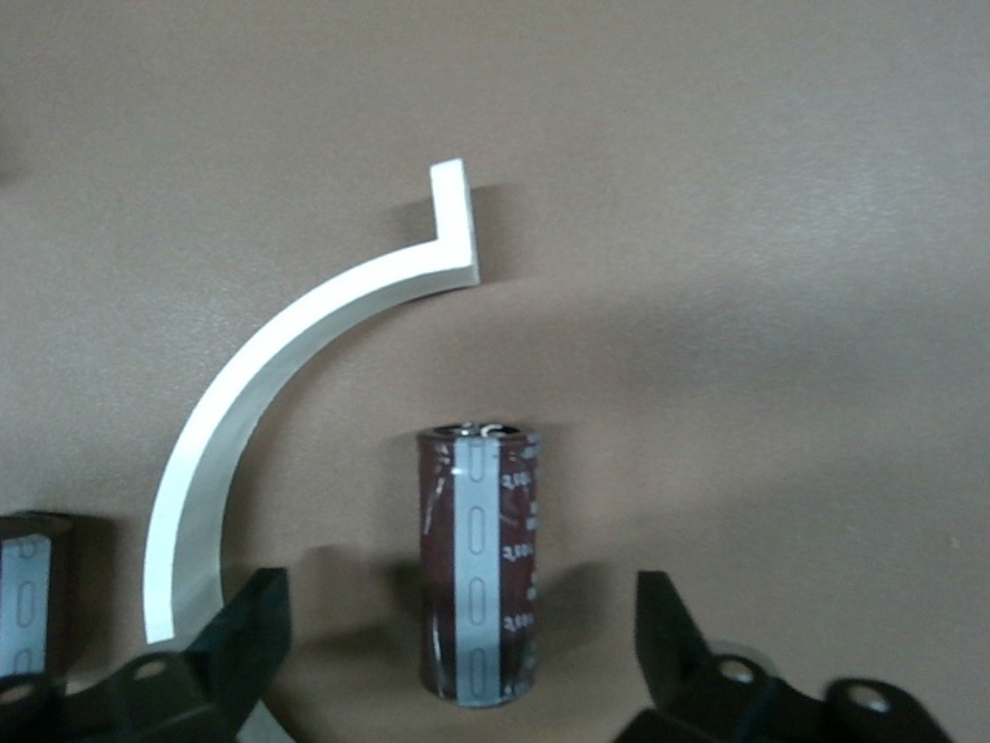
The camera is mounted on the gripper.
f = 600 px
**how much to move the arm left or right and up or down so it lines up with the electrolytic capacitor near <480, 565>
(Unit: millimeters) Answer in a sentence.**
The planar move that aligns the end effector with the electrolytic capacitor near <480, 565> is 6 millimeters right and 23 millimeters up.

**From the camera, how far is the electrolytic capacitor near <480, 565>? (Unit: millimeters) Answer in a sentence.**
Along the camera's viewing axis, the electrolytic capacitor near <480, 565> is 133 millimeters out.

